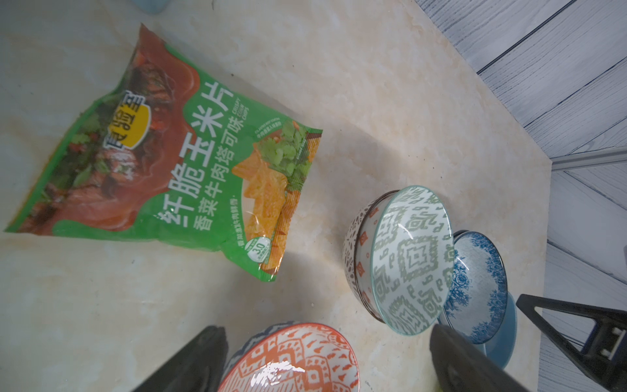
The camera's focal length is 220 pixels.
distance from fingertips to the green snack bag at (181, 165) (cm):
12
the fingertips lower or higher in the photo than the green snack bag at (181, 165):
lower
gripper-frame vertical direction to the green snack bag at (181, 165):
up
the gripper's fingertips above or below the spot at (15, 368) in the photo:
above
